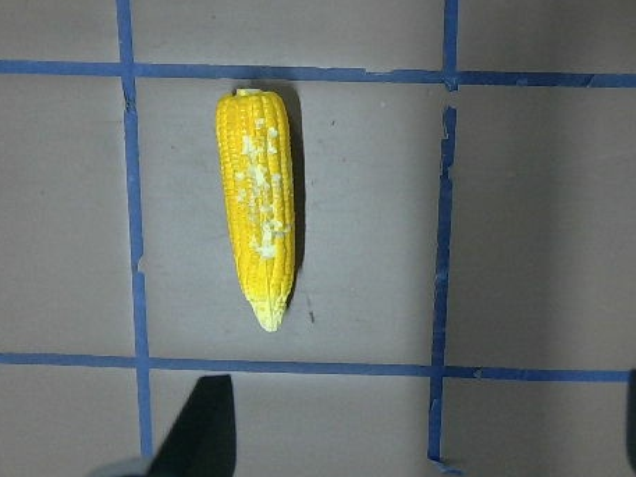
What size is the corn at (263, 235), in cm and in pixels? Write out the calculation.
Actual span: about 18.2 cm
Edge pixels: (248, 90), (274, 330)
Apparent span = sqrt((274 - 248)^2 + (330 - 90)^2) = 241 px
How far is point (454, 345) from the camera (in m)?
0.518
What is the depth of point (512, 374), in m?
0.522
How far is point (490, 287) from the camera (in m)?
0.507
